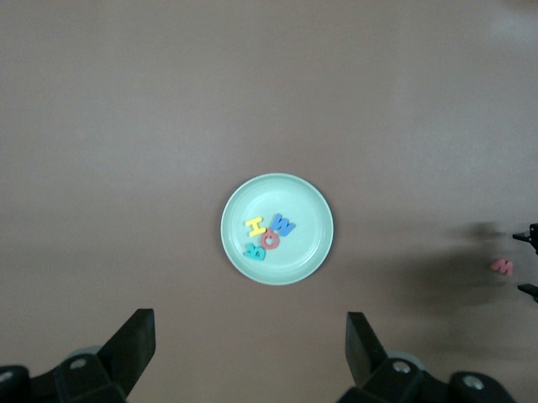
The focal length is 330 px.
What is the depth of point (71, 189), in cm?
61.1
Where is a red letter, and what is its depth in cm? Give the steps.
Pixel: (501, 266)
Edges: (492, 263), (513, 269)
Span in the image = sqrt((513 - 492)^2 + (269 - 263)^2) = 22 px
Real span ≈ 3.8 cm
Distance = focal length * real span / span in the image = 330 * 3.8 / 22 = 57.0 cm
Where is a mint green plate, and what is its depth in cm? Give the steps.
Pixel: (314, 251)
Edges: (220, 229), (333, 229)
Span in the image = 333 - 220 = 113 px
Real span ≈ 20.0 cm
Distance = focal length * real span / span in the image = 330 * 20.0 / 113 = 58.4 cm
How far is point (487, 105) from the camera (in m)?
0.573
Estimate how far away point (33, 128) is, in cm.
60.4
